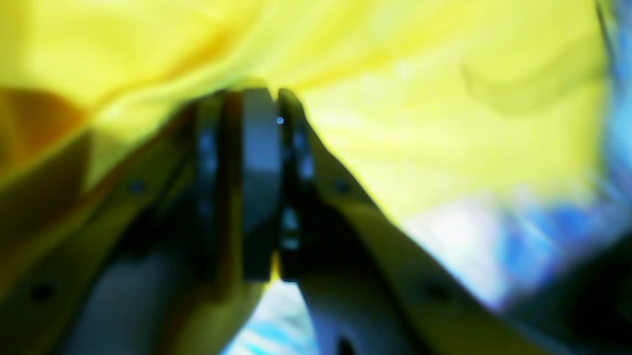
[request] How far from the camera would you say point (319, 290) is? No need to be exact. Don't use digits.
[reply] nine centimetres
[request] Which of point (453, 115) and point (62, 218) is the camera farther from?
[reply] point (453, 115)
[request] Depth estimate for point (451, 125), please. No need to be exact. Don't use digits.
[reply] sixteen centimetres
[request] camera distance: point (537, 101) less than point (355, 60)?
[reply] no
[request] Guess how far point (502, 158) is from the lens. No need to be exact. Don't use digits.
[reply] eighteen centimetres
